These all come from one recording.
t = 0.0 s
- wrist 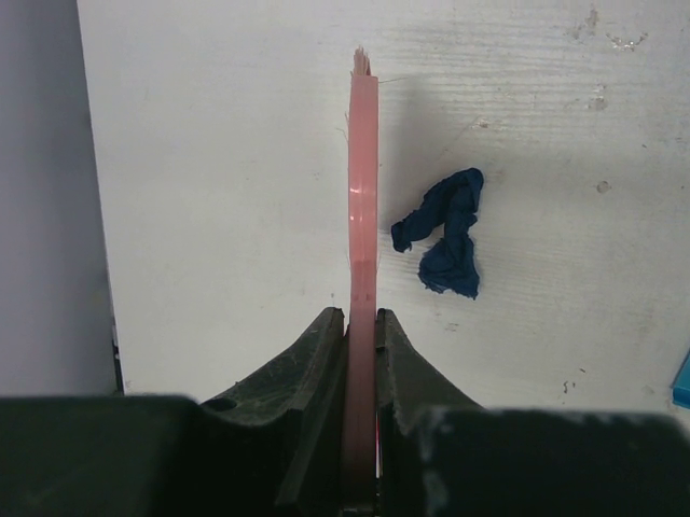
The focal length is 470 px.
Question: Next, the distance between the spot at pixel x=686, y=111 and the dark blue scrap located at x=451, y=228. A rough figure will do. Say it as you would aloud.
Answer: One hundred forty-one millimetres

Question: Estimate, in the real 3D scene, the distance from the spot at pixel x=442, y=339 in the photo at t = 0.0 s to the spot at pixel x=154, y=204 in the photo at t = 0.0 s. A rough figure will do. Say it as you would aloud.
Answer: Two hundred forty-two millimetres

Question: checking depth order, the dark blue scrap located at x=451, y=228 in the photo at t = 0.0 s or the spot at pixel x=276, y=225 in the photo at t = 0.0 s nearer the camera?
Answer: The dark blue scrap located at x=451, y=228 in the photo at t = 0.0 s

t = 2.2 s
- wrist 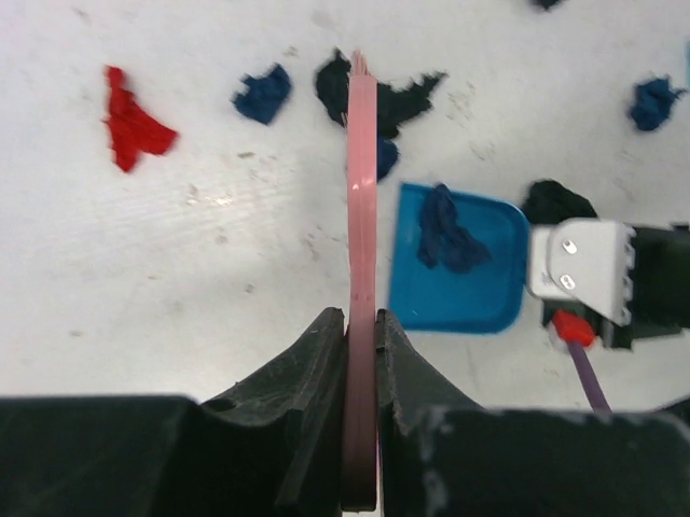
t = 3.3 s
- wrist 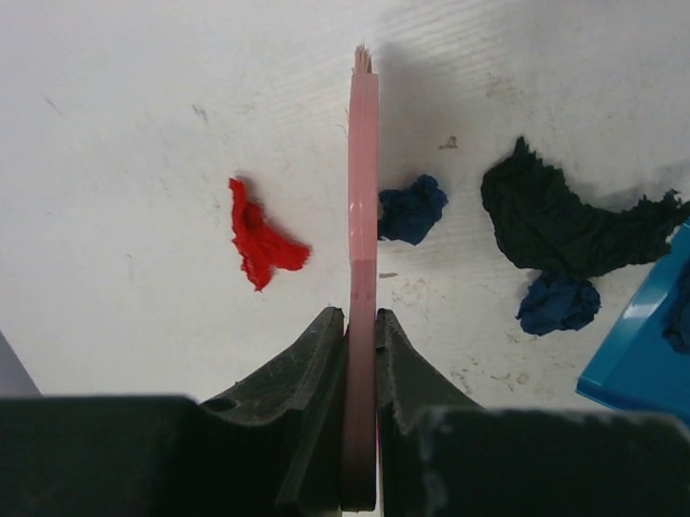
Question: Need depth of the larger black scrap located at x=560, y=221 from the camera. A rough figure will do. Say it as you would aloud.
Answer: Two hundred thirty-one millimetres

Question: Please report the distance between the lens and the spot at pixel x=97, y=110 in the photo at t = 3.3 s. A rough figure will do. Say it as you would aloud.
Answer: Three hundred twenty-four millimetres

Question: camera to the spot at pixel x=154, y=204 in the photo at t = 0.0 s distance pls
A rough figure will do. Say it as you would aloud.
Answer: Three hundred seventy-two millimetres

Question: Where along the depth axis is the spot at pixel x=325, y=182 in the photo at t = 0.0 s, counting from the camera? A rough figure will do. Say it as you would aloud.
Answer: Three hundred nineteen millimetres

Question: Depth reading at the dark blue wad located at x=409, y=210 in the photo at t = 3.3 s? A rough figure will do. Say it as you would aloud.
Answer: Two hundred sixty-four millimetres

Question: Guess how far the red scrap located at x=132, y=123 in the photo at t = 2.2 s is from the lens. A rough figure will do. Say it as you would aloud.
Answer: Three hundred sixty-six millimetres

